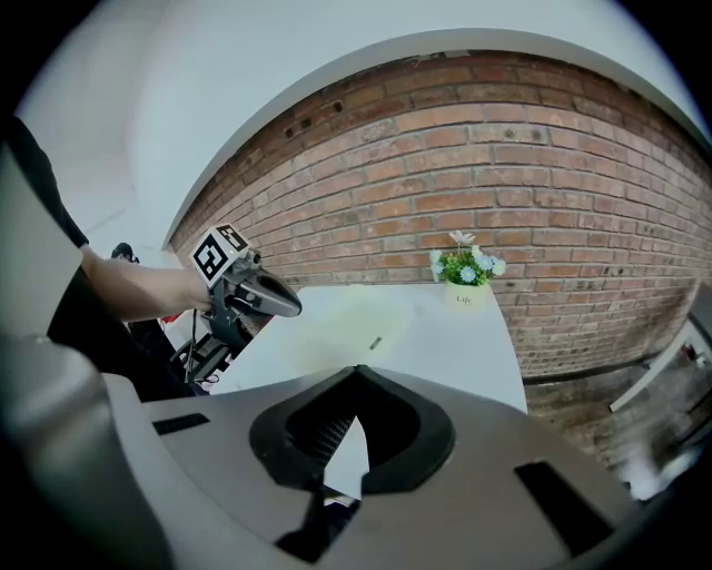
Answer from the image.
Q1. Work out how far the folder at x=340, y=316 is from the camera's viewpoint. Roughly is fine.
A1. about 57cm

Q2. Is pixel x=367, y=242 nearer to the camera than pixel x=491, y=224, or the other way round?
A2. pixel x=491, y=224

Q3. Guess how far pixel x=325, y=308 is from the lens. Roughly is fine.
A3. about 63cm

Q4. Q: distance between pixel x=325, y=308 and the folder at x=340, y=316? Roughly is fine.
A4. about 9cm

Q5. In this picture, how far from the camera is pixel x=495, y=374? Roughly is fine.
A5. about 26cm

Q6. Assess if pixel x=365, y=377 is at a larger distance from the camera than pixel x=427, y=418.
A6. yes

